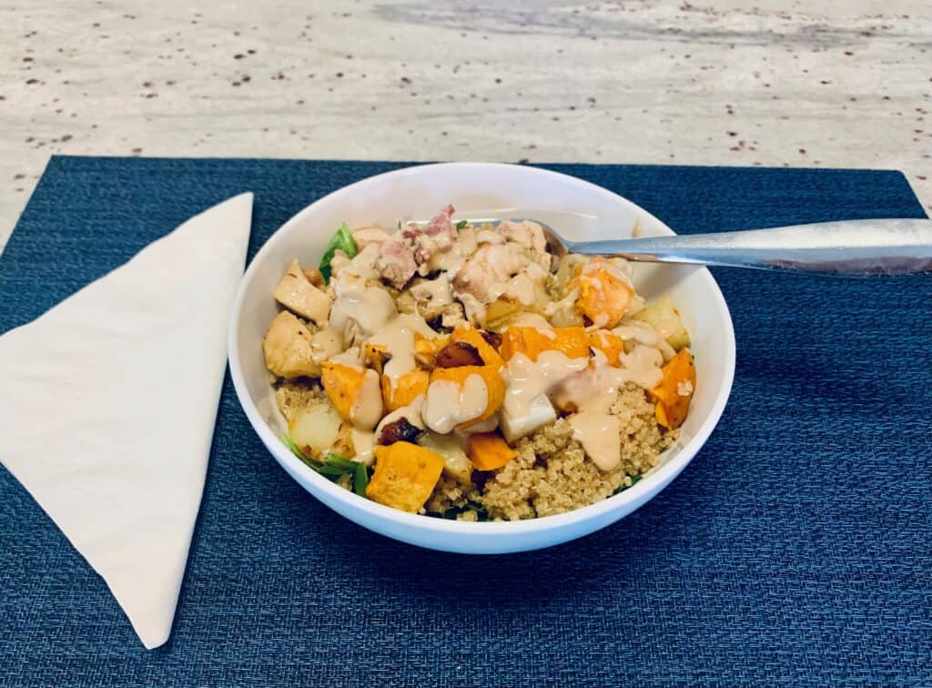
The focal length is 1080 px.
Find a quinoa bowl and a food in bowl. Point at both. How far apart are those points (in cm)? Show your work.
Quinoa bowl: at (527, 447), depth ≈ 33.2 cm
Food in bowl: at (474, 370), depth ≈ 32.3 cm
Difference in the image plane ≈ 2.9 cm
Depth difference = 33.2 − 32.3 = 0.9 cm
Straight-line distance = √(difference in the image plane² + depth difference²) = √(2.9² + 0.9²) = 3.0 cm
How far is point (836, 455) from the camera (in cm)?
37.1
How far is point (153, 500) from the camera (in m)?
0.348
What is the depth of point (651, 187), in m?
0.468
